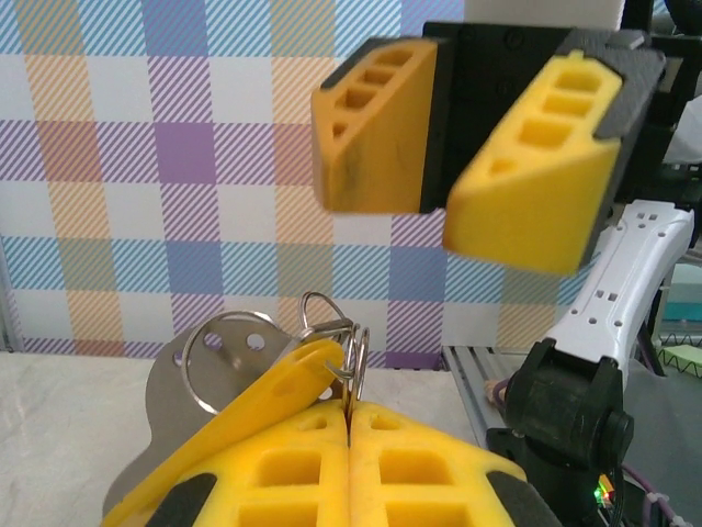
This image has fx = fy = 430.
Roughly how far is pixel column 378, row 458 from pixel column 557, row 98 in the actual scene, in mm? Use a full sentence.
The actual distance between pixel column 378, row 458 and pixel column 557, row 98 is close to 91 mm.

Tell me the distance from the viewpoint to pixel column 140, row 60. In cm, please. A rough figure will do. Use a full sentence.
Pixel column 140, row 60 has a depth from the camera of 60 cm.

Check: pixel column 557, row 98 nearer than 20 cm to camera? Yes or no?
Yes.

